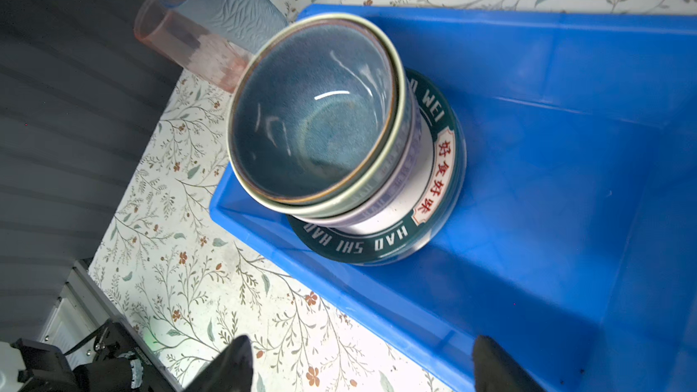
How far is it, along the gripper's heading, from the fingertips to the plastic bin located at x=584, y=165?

164 mm

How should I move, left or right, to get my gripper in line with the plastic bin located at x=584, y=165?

right

